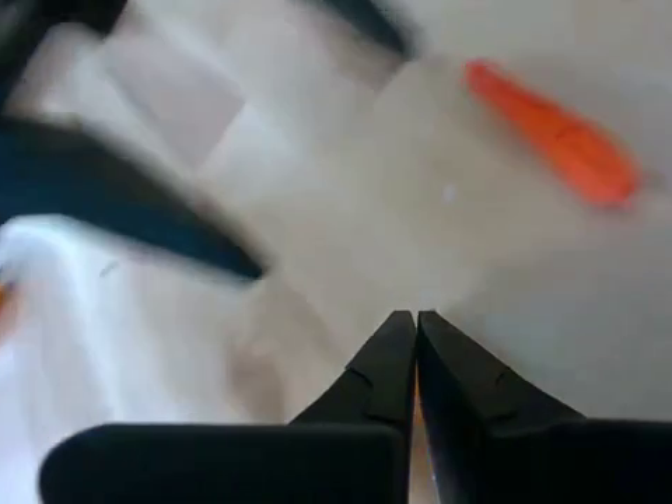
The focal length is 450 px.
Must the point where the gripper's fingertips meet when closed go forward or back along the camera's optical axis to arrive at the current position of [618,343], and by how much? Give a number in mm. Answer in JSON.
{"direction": "back", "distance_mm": 21}

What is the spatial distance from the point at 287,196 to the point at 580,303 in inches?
4.05

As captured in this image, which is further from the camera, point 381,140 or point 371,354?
point 381,140

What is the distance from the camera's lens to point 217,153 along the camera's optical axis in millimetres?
199

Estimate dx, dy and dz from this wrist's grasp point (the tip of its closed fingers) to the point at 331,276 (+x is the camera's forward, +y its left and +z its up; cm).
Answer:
(3.2, 2.1, 1.2)

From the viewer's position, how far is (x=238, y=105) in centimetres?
20.1

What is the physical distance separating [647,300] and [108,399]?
0.655ft

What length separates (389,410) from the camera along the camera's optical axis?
6.0 centimetres

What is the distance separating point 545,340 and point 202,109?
0.607 ft

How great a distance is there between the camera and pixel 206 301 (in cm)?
17.5

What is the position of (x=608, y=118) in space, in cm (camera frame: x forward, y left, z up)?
(10.1, -6.4, 3.2)

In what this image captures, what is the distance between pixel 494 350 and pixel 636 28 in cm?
8.5

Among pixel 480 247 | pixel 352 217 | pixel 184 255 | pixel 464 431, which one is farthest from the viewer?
pixel 352 217

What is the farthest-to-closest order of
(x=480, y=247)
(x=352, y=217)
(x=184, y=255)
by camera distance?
(x=352, y=217), (x=480, y=247), (x=184, y=255)

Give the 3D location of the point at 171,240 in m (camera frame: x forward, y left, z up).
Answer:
(0.091, 0.032, 0.002)

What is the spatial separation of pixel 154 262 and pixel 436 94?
0.458 ft

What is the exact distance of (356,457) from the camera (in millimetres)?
35

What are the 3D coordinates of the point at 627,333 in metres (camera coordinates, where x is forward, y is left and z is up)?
(0.087, -0.059, -0.017)

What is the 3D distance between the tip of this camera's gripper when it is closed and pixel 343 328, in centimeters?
2.9

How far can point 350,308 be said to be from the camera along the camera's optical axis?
0.432 ft

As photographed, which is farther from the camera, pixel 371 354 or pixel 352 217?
pixel 352 217

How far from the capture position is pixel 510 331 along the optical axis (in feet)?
0.333

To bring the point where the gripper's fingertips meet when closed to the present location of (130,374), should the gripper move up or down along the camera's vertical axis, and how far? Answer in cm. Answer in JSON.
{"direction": "down", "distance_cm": 3.0}

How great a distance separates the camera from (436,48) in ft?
0.460

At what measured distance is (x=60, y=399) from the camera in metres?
0.221

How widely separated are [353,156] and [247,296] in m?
0.061

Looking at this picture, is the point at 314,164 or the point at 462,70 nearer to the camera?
the point at 462,70
